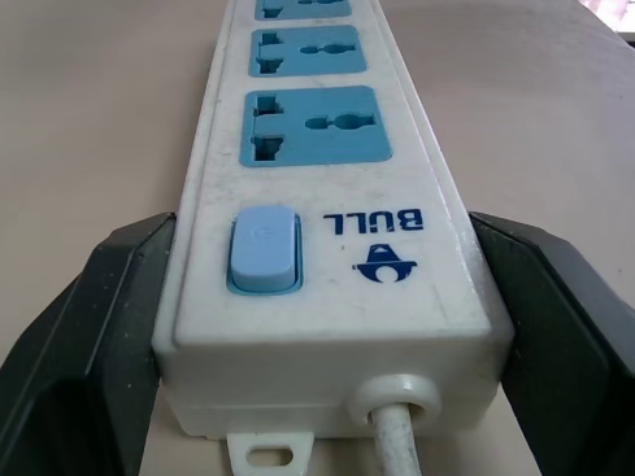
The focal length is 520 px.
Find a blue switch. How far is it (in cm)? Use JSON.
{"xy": [264, 262], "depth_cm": 8.5}
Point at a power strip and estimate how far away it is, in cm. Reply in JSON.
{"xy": [330, 296], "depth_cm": 8.3}
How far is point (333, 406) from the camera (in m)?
0.09
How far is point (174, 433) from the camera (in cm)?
9.8
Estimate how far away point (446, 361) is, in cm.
7.9
